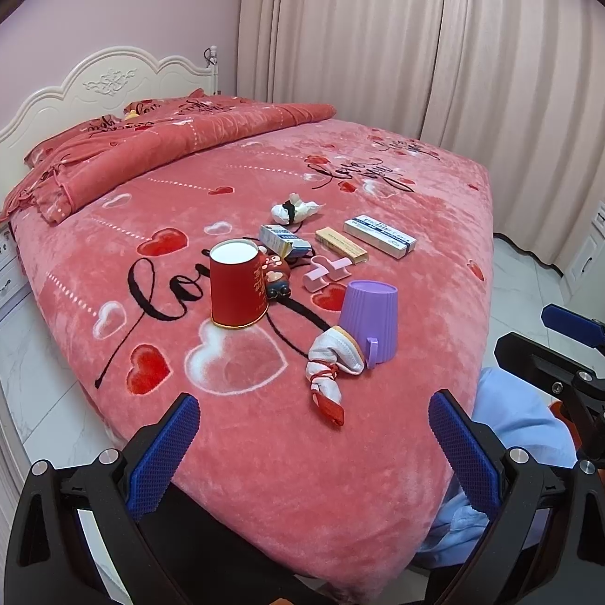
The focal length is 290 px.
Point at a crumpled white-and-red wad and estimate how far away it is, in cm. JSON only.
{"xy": [331, 372], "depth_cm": 25.7}
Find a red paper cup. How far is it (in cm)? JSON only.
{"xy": [236, 289], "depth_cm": 28.2}
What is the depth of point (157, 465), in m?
0.073
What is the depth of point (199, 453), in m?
0.213
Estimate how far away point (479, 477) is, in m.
0.066
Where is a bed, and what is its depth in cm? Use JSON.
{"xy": [407, 465], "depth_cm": 22.7}
